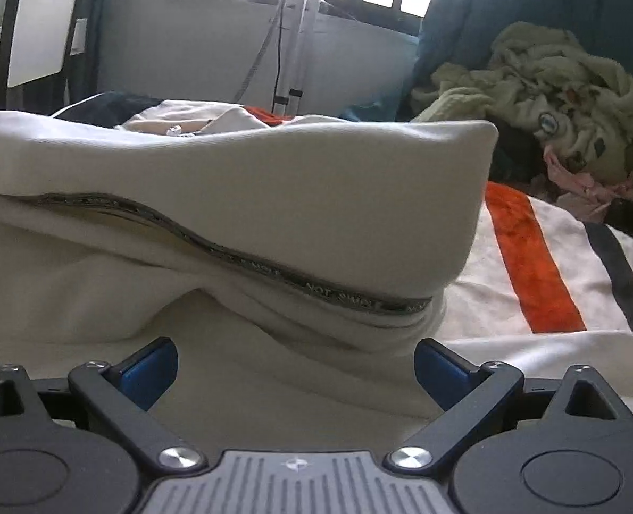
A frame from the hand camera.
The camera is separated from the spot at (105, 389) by 7.9 cm.
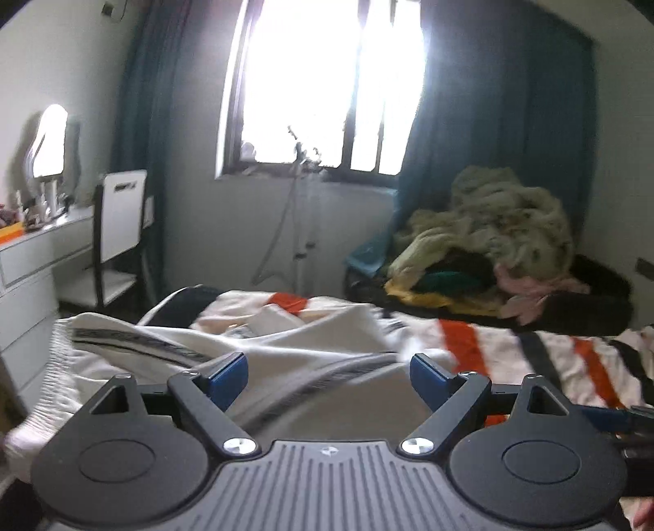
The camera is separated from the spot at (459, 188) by 150.8 cm.
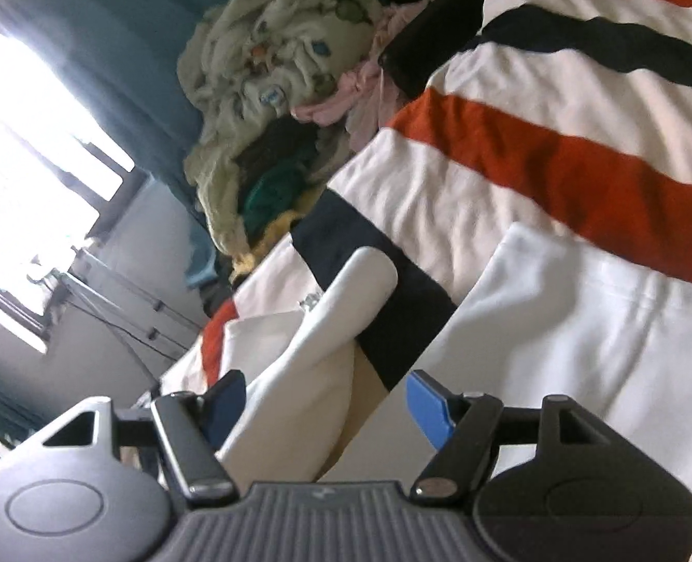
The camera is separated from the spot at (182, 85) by 107.4 cm.
